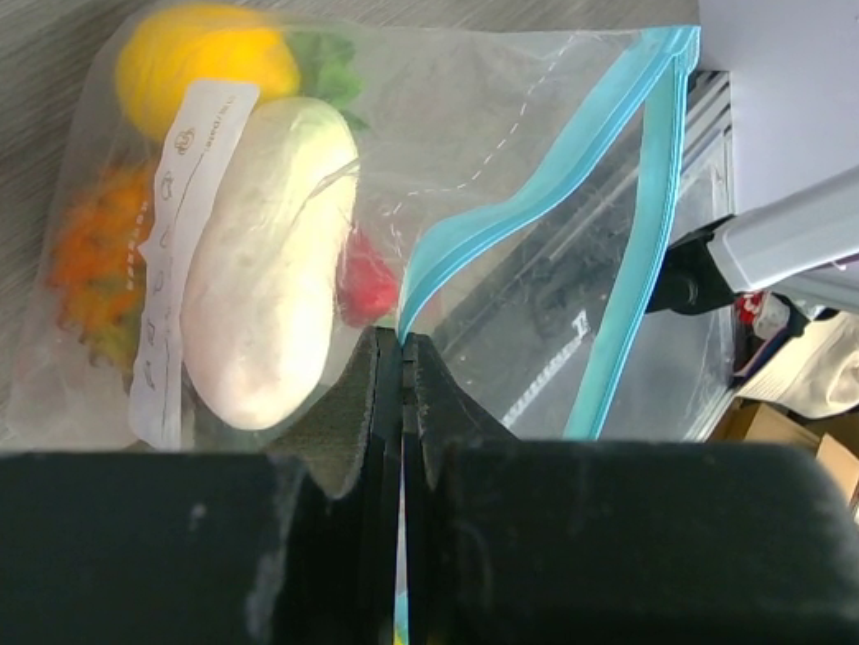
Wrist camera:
Tell me if the cream-white radish at (259, 288) is wider than 0.89 inches.
(a) No
(b) Yes
b

Compute the real length of the cream-white radish at (259, 288).
(a) 7.7 inches
(b) 4.5 inches
b

